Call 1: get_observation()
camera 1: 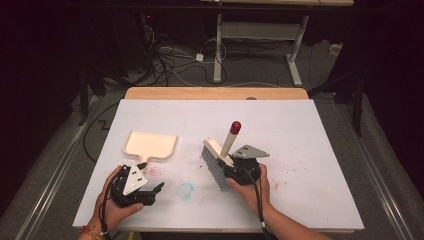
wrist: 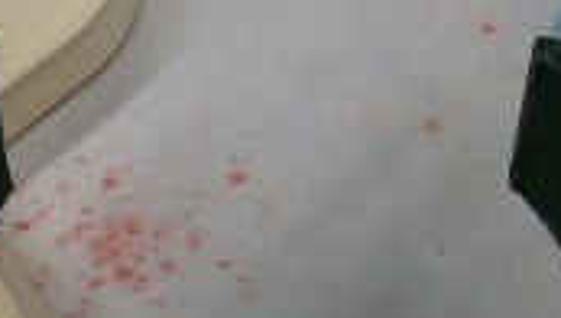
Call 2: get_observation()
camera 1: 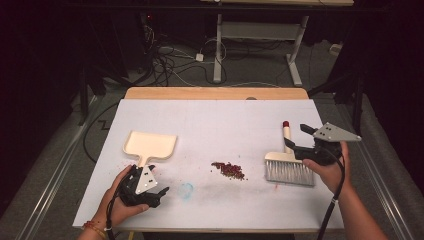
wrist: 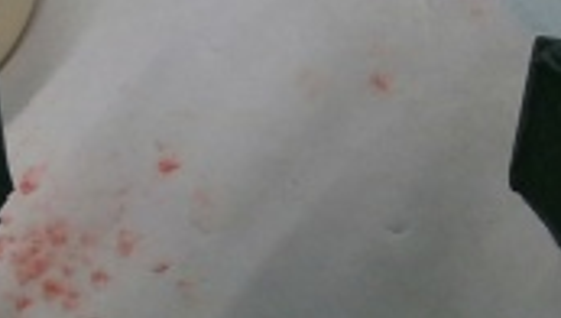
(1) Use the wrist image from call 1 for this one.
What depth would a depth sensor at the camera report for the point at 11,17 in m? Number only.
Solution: 0.204
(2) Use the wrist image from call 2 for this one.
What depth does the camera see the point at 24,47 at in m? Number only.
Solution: 0.165
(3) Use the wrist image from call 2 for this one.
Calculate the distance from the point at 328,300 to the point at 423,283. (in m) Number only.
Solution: 0.017
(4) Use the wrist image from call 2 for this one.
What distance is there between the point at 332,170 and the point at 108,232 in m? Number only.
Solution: 0.047
